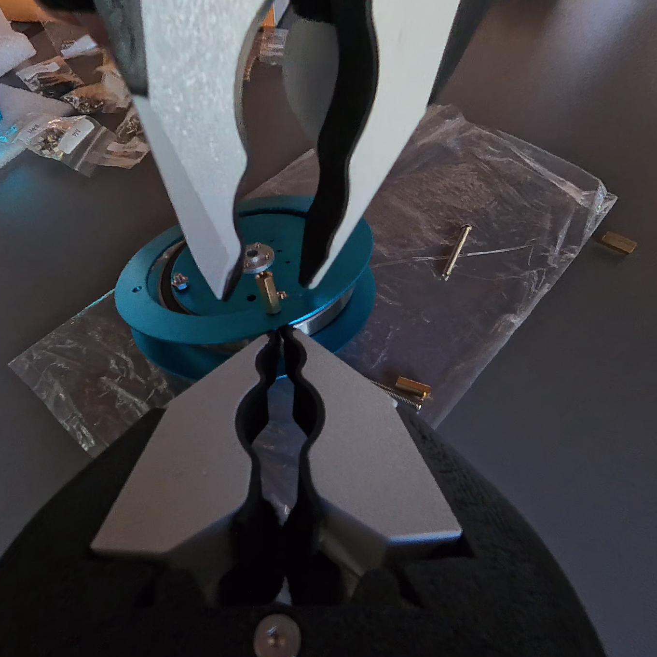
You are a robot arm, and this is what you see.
<question>Find the depth of the long screw located at (455,253). Report lengths in inches.</question>
<answer>approx. 8.9 inches</answer>
<question>In three-dimensional space, how far apart are the spot at pixel (98,46) and the grey tabletop located at (574,408), in inches?</question>
<answer>approx. 18.5 inches</answer>
<question>Give me the depth of the short brass standoff located at (266,295). Report lengths in inches.</question>
<answer>approx. 5.6 inches</answer>
<question>From the camera's point of view, is the spot at pixel (69,66) or the spot at pixel (27,127) farther away?</question>
<answer>the spot at pixel (69,66)</answer>
<question>Find the distance between the grey tabletop located at (574,408) and the camera. Report lengths in inches.</question>
<answer>approx. 7.1 inches</answer>
